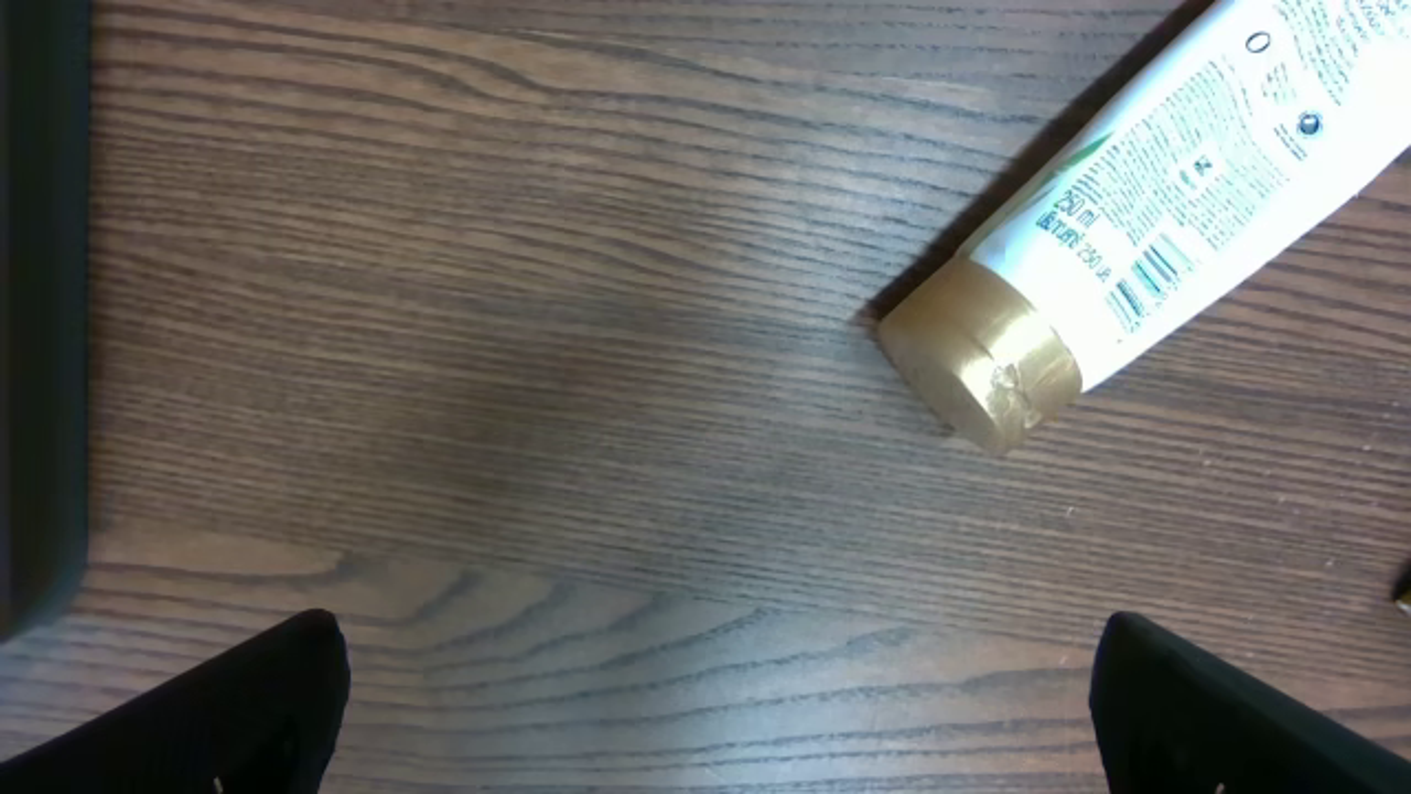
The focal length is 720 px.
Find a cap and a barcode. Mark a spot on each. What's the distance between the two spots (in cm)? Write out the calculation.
Cap: pixel (977, 351), depth ≈ 17.1 cm
Barcode: pixel (1162, 265), depth ≈ 17.0 cm
Gap in the image plane ≈ 4.9 cm
Depth gap = 17.1 - 17.0 = 0.1 cm
Straight-line distance = √(gap in the image plane² + depth gap²) = √(4.9² + 0.1²) = 4.9 cm
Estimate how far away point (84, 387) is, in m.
0.223
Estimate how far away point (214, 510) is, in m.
0.232
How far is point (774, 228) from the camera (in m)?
0.212
